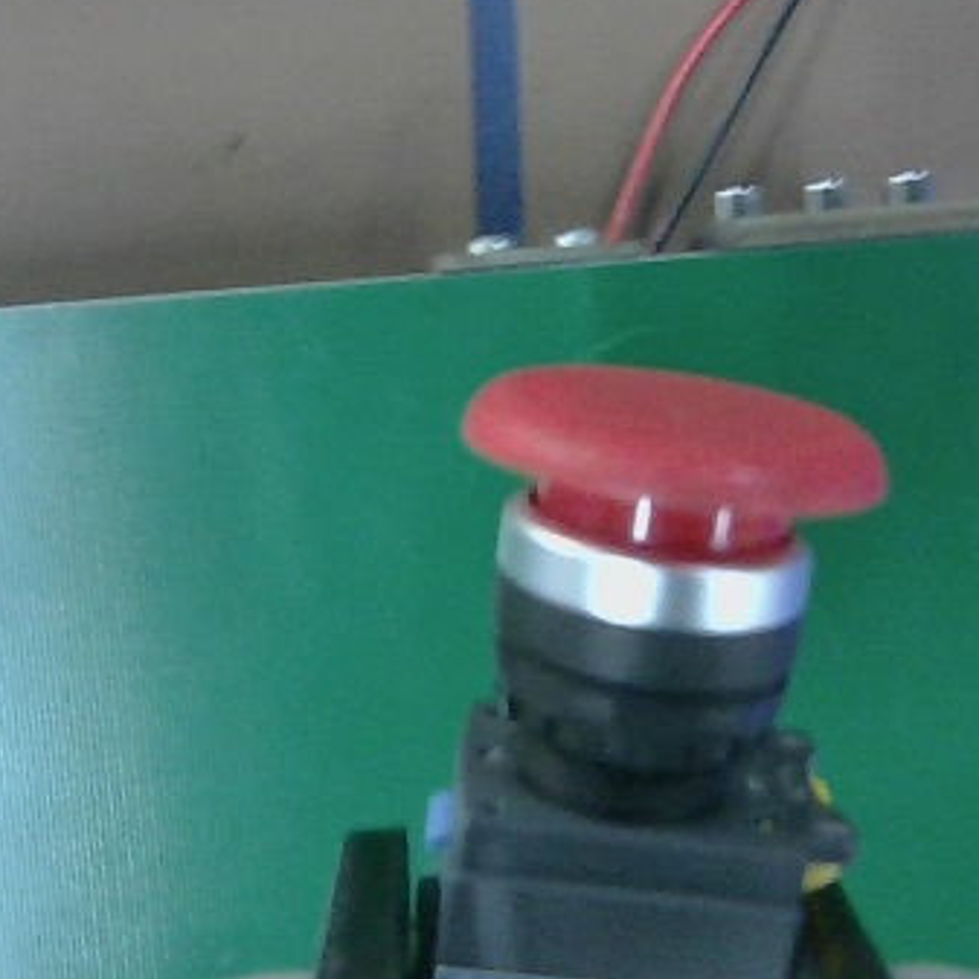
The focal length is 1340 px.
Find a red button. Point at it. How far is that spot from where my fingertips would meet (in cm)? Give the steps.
Where the fingertips would meet: pixel (578, 920), depth ≈ 16.0 cm
Red button: pixel (666, 466), depth ≈ 12.8 cm
Ahead = object depth − fingertip depth = 12.8 − 16.0 = -3.2 cm
Right of the fingertips ≈ 0.6 cm
Down from the fingertips ≈ -5.5 cm
Total distance = √(ahead² + right² + down²) = √((-3.2)² + 0.6² + (-5.5)²) = 6.4 cm
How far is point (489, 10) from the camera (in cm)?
28.1
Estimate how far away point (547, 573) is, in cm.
13.1
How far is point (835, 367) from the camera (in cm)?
21.9
